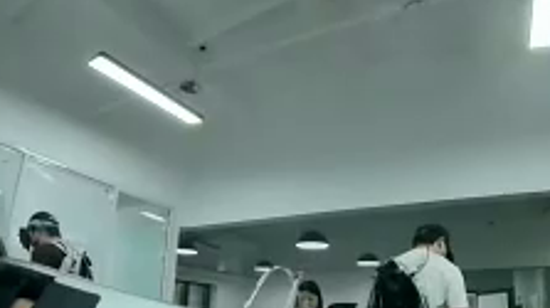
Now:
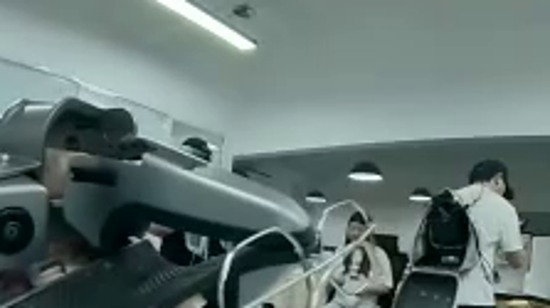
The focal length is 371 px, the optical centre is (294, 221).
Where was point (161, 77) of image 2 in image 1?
[108, 150]
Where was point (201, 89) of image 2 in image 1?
[147, 163]
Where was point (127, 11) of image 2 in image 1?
[75, 82]
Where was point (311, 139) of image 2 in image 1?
[257, 211]
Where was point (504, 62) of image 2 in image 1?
[438, 131]
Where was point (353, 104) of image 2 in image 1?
[297, 176]
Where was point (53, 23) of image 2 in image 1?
[1, 91]
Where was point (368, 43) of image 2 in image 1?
[310, 117]
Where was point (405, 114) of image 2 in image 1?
[348, 184]
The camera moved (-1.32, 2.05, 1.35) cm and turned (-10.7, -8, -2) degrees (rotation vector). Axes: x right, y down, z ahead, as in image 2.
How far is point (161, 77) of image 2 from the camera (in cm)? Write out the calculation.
Match in image 1: (108, 150)
Lens distortion: too large to triangulate
Depth by eye ≈ 436.4 cm
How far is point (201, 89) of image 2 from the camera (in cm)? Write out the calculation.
Match in image 1: (147, 163)
Lens distortion: too large to triangulate
Depth by eye ≈ 483.3 cm
